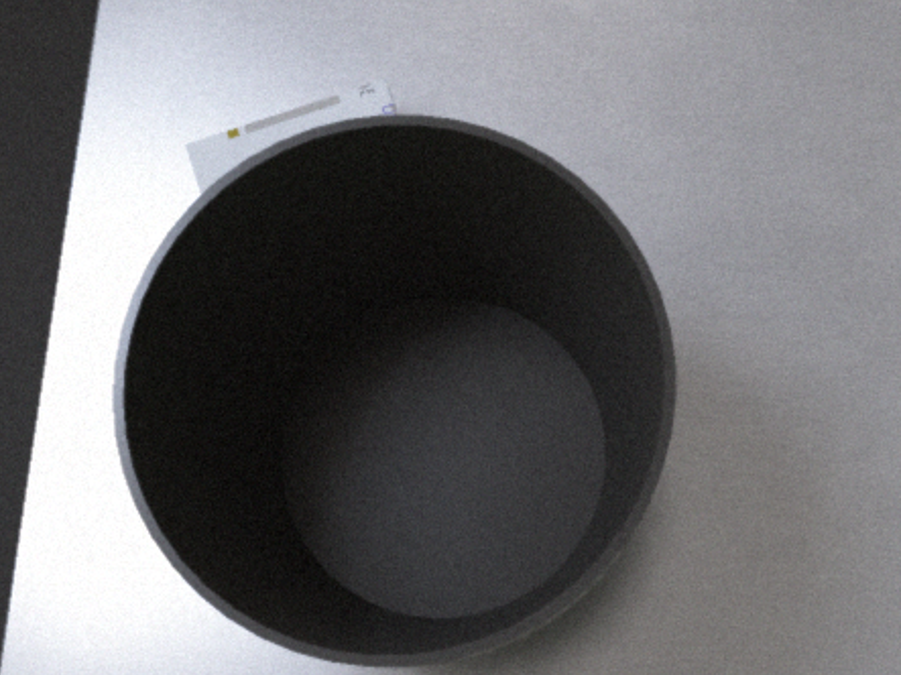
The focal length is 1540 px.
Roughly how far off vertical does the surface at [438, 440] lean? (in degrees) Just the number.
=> 90
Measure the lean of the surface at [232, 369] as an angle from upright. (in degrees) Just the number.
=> 10
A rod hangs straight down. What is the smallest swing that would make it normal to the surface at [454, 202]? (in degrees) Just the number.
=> 83
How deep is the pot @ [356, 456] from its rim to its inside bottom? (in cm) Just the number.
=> 19
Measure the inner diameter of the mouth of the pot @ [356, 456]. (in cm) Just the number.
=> 22
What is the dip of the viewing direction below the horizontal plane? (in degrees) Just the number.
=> 75
